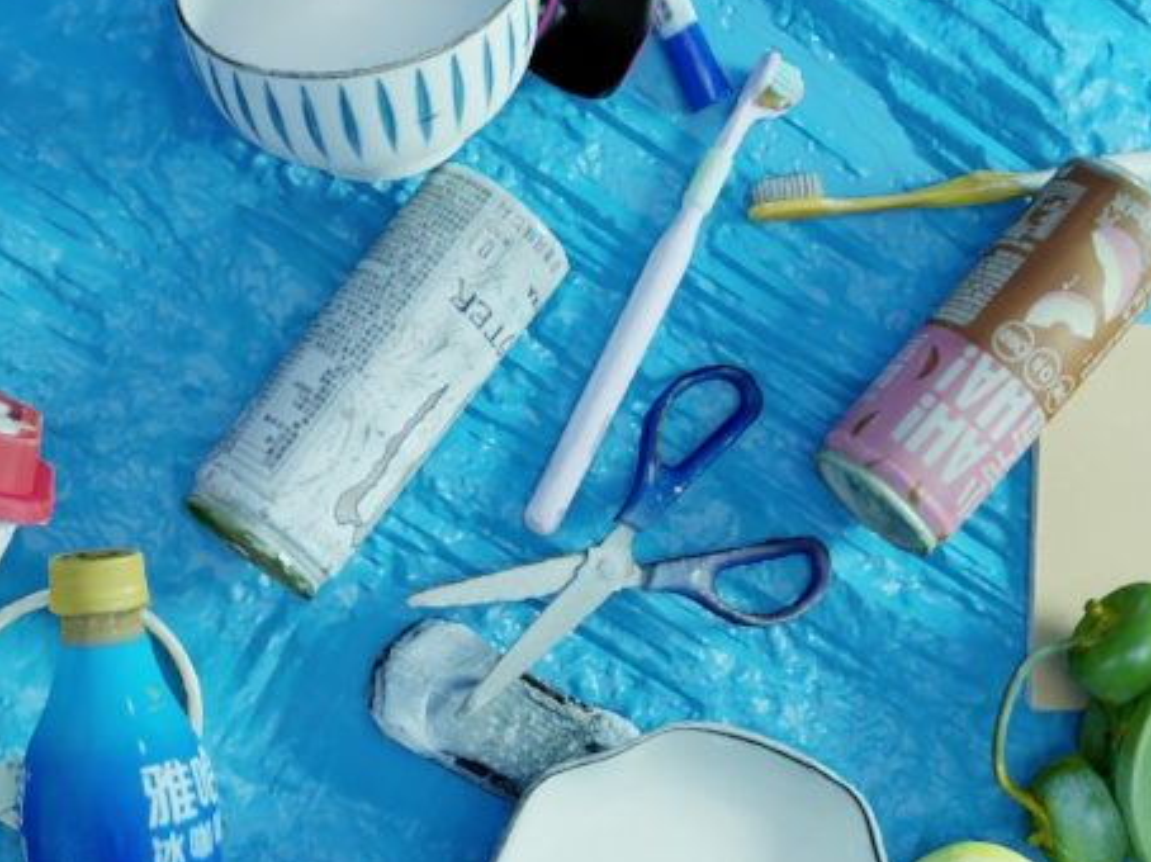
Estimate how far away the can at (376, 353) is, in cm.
78.2
